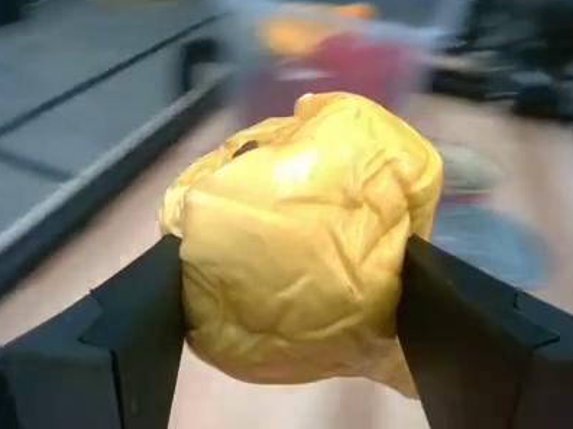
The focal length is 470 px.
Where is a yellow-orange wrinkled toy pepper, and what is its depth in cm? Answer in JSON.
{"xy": [297, 207], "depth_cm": 8.7}
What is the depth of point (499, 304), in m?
0.07
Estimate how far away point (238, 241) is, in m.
0.09
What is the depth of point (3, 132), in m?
2.09
